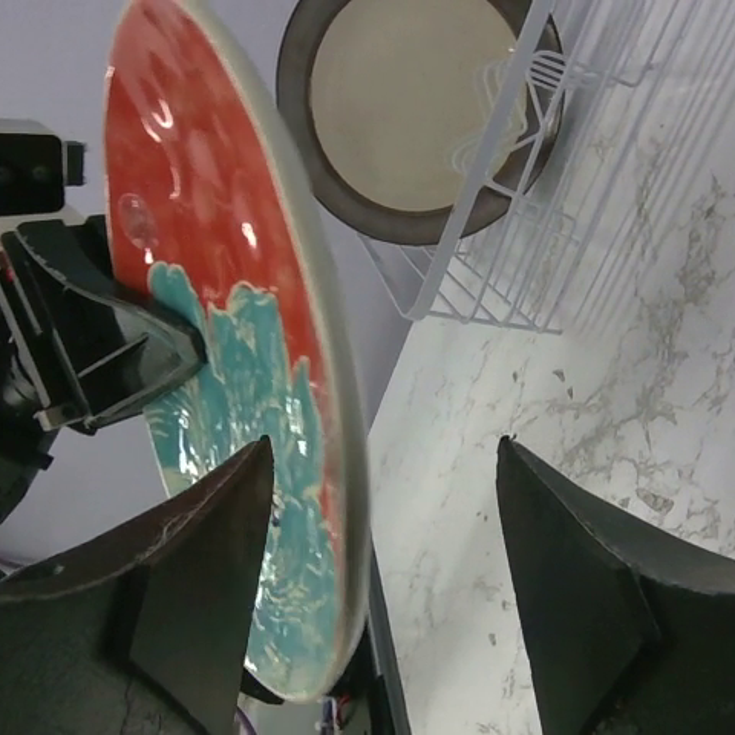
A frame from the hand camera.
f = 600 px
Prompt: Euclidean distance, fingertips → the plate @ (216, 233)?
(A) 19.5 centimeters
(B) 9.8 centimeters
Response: (B) 9.8 centimeters

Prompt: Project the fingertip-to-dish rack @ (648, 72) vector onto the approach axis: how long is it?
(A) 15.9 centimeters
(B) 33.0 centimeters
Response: (B) 33.0 centimeters

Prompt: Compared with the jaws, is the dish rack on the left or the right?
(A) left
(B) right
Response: (B) right

